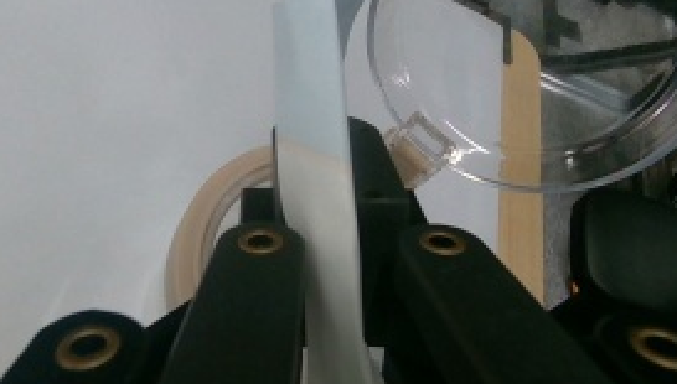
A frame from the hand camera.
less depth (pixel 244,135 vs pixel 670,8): pixel 670,8
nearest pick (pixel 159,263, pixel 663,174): pixel 159,263
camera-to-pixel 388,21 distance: 5 inches
